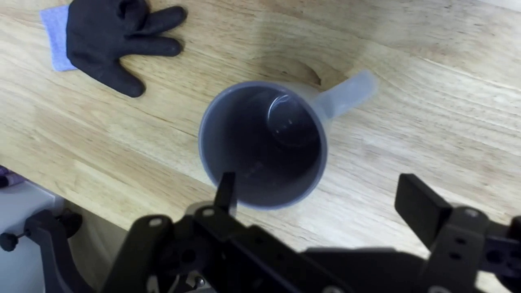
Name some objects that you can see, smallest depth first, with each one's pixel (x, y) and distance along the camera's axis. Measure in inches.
black glove: [99, 33], 13.0 in
blue cloth: [54, 20], 14.0 in

